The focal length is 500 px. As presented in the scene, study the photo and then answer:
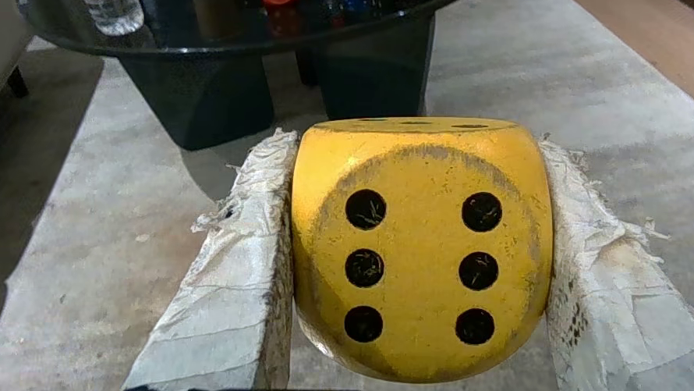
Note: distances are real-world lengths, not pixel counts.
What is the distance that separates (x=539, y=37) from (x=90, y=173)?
4.171 feet

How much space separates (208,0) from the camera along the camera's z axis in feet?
2.575

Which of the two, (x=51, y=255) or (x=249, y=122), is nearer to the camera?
(x=51, y=255)

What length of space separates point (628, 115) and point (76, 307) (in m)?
1.240

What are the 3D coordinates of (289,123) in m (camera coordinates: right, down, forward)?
(-0.144, -0.179, 1.256)

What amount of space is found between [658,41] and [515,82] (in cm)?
47.6

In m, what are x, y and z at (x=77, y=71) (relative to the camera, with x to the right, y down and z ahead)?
(-0.843, -0.389, 1.587)

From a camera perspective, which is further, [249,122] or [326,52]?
[249,122]

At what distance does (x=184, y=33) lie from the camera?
2.311 ft

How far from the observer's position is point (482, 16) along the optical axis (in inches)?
61.90

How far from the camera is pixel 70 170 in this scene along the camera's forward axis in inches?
48.33

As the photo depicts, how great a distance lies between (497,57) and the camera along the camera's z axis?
4.571 feet

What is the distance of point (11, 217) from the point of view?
112.9cm

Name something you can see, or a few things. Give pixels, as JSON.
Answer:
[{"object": "yellow die", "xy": [419, 250]}]

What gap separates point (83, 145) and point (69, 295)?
489 millimetres

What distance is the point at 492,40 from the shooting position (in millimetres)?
1461

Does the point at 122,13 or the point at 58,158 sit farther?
the point at 58,158

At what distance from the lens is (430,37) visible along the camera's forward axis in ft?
3.026
